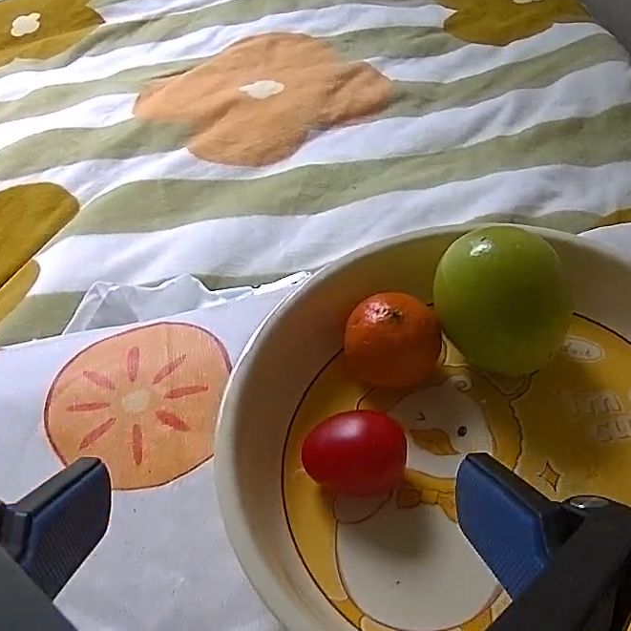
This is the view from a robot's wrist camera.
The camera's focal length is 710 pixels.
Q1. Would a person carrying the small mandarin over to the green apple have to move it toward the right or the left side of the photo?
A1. right

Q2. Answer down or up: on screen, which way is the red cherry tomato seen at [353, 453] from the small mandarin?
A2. down

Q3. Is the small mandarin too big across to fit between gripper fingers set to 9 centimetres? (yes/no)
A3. no

